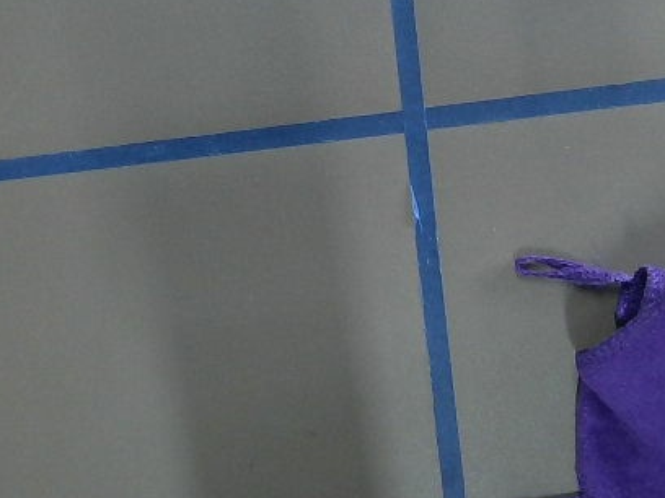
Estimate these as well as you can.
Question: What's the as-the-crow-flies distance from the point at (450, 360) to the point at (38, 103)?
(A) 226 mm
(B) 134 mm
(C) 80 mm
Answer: A

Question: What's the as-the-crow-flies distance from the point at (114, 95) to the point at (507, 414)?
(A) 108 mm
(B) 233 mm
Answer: B

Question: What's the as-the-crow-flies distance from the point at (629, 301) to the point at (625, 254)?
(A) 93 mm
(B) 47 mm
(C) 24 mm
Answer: C

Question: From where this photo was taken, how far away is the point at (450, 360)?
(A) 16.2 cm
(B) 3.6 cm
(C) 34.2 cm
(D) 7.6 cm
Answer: C

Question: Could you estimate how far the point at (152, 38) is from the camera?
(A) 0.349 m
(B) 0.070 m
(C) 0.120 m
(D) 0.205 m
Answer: A

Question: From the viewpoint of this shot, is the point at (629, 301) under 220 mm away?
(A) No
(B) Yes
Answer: A

